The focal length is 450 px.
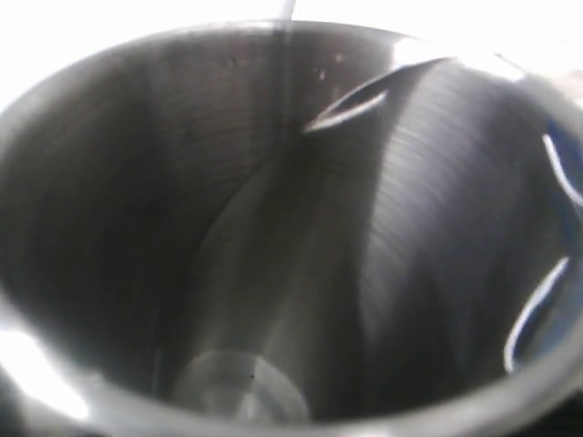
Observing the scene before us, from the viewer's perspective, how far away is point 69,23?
0.396 m

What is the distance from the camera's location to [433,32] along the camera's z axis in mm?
349

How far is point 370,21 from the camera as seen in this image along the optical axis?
0.411 m

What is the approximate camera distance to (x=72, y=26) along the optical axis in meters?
0.397

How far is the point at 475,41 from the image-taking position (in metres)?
0.317

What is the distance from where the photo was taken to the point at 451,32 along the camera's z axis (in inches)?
13.21
